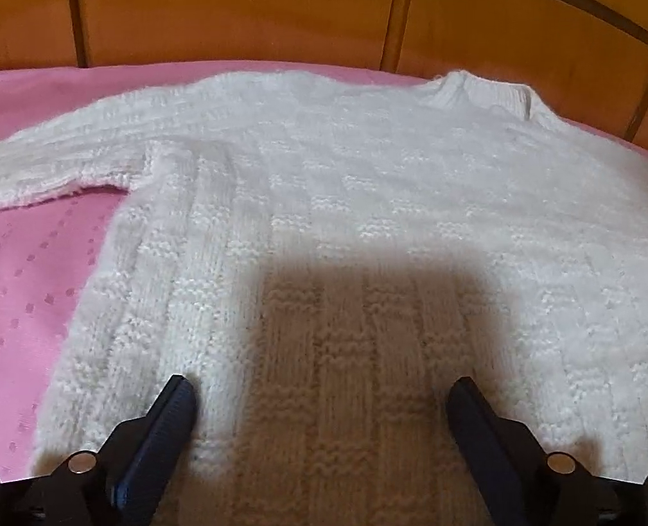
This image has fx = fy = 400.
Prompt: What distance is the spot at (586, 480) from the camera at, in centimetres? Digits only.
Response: 5.8

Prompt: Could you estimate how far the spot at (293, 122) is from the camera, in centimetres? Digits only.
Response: 22.3

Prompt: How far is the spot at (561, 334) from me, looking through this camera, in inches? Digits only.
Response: 5.0

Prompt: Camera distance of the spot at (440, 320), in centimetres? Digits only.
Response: 12.8

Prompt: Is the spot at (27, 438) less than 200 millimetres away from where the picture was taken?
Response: yes

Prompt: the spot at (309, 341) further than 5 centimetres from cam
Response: yes

